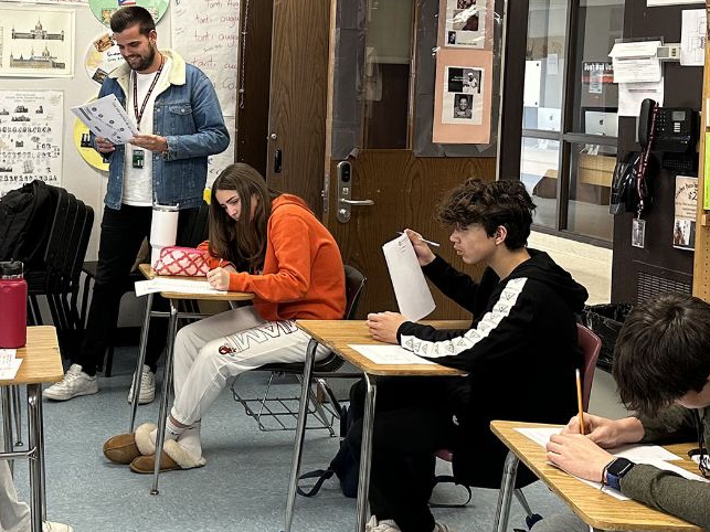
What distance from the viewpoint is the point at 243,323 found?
14.8ft

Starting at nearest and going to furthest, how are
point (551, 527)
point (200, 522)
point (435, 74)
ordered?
point (551, 527), point (200, 522), point (435, 74)

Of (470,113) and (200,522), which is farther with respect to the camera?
(470,113)

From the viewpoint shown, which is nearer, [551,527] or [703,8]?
[551,527]

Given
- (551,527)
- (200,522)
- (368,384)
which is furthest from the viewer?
(200,522)

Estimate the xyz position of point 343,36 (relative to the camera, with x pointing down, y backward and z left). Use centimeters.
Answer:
(-99, -553, 5)

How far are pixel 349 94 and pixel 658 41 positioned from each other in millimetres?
1302

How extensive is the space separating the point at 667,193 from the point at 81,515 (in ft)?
8.49

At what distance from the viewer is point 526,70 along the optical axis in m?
6.27

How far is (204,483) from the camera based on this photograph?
4353 mm

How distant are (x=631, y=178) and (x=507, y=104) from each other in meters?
1.08

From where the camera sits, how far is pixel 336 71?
5527 millimetres

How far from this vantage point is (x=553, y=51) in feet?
23.0

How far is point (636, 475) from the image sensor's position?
2.23m

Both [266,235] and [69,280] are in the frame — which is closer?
[266,235]

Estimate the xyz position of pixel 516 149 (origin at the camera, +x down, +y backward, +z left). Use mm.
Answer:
(-562, -6245, -771)

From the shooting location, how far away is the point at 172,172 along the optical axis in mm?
5440

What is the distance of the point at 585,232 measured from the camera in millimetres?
7152

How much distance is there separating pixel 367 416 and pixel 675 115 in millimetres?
2219

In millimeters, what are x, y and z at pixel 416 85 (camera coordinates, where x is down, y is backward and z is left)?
(-803, -5707, -269)

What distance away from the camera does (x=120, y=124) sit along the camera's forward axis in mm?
5103

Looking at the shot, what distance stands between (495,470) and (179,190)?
2514 millimetres

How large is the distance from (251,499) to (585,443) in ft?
6.57
